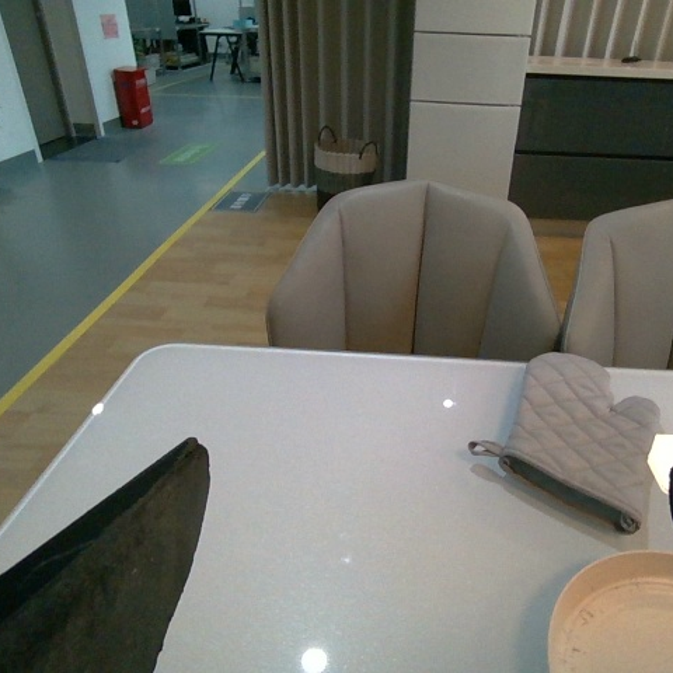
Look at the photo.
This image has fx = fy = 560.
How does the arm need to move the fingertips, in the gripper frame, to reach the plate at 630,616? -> 7.3in to the right; 13.2in down; 7.6in forward
